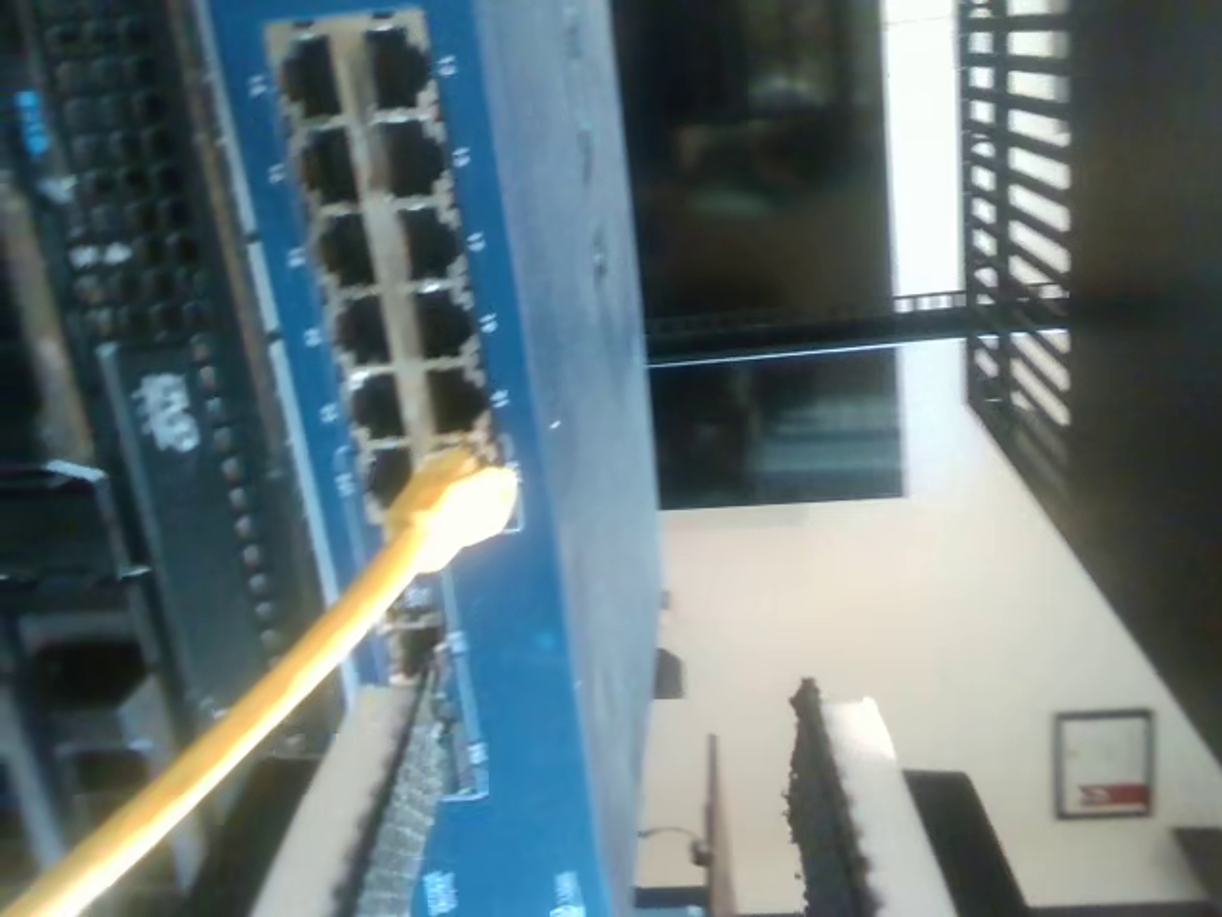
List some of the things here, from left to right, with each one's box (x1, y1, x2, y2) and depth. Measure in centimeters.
blue network switch: [200, 0, 661, 917]; 19.4 cm
framed picture: [1054, 709, 1155, 820]; 456.2 cm

